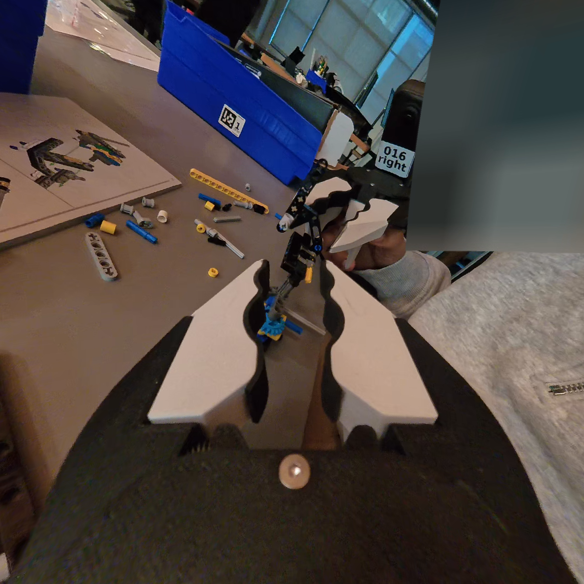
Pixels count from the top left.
Give me the range from the camera to point (x=265, y=149). Tell me briefly.
Answer:
Along the camera's viewing axis, point (x=265, y=149) is 44.3 centimeters out.
In terms of distance to the camera, which is greater: point (x=343, y=124) or point (x=342, y=312)? Tell me briefly.
Answer:
Comparing point (x=343, y=124) with point (x=342, y=312), the object at greater depth is point (x=343, y=124).
In terms of distance to the camera, which is greater: point (x=133, y=273) or point (x=470, y=300)? Tell me briefly.
Answer:
Seen from the camera, of point (x=133, y=273) and point (x=470, y=300) the further one is point (x=470, y=300).
Tell me the distance from the viewpoint to point (x=374, y=324). Tell me briefly.
Answer:
Point (x=374, y=324) is at a depth of 9.1 centimeters.
What's the z-distance of point (x=232, y=263) from the camera? Tell me briefly.
Answer:
Along the camera's viewing axis, point (x=232, y=263) is 24.4 centimeters out.
Kindly provide the distance between point (x=342, y=312) and point (x=232, y=263). Tell me briefly.
Answer:
A string stretched from point (x=342, y=312) to point (x=232, y=263) would measure 16.7 centimeters.
